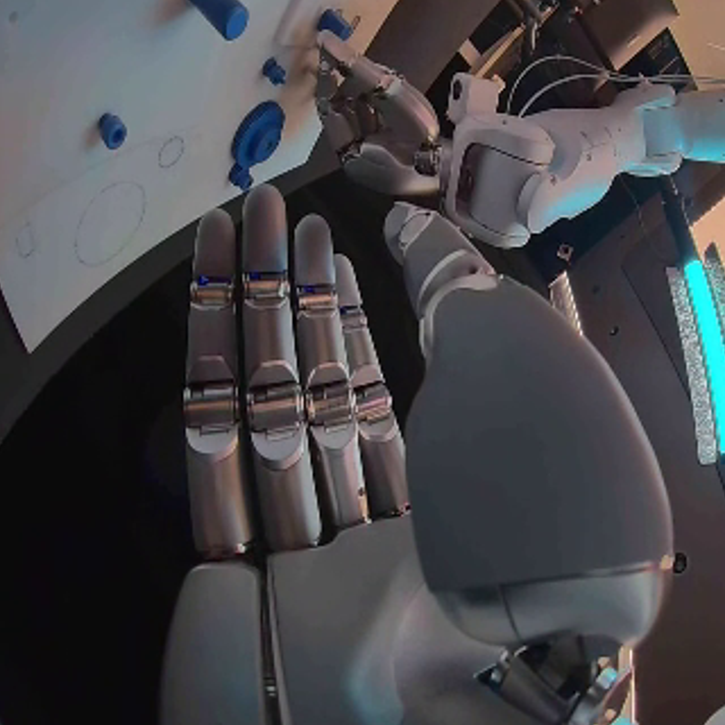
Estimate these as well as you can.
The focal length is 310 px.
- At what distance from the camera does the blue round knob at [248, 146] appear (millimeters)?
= 261
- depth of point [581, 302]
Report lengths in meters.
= 2.025
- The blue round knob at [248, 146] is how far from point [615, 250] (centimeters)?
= 271.6
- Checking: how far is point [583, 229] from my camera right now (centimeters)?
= 230.4
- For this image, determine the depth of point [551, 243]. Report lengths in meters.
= 2.619
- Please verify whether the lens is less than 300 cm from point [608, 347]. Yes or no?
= yes
